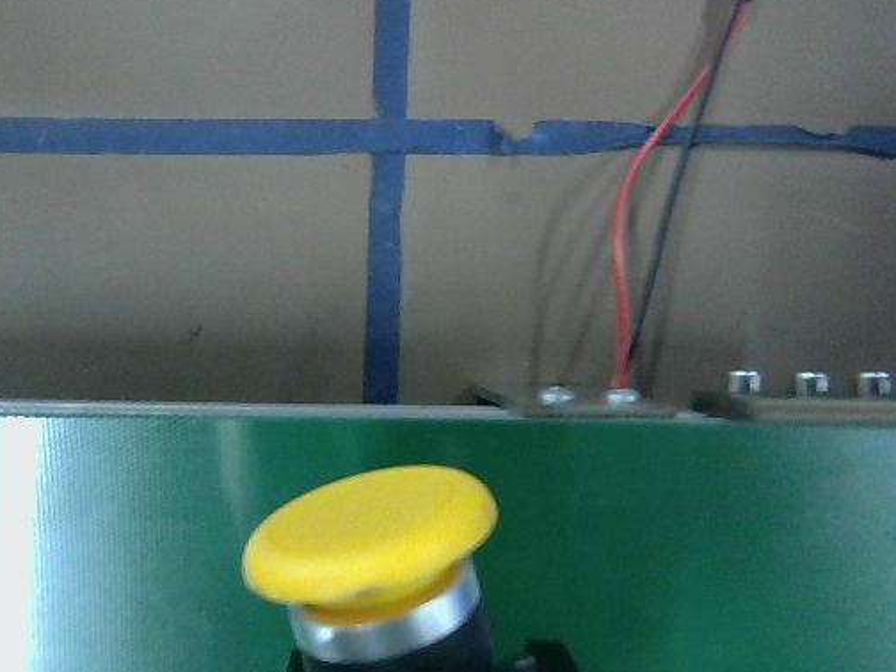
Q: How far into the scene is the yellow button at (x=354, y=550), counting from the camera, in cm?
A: 12.7 centimeters.
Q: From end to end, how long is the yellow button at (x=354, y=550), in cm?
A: 4.2 centimeters.
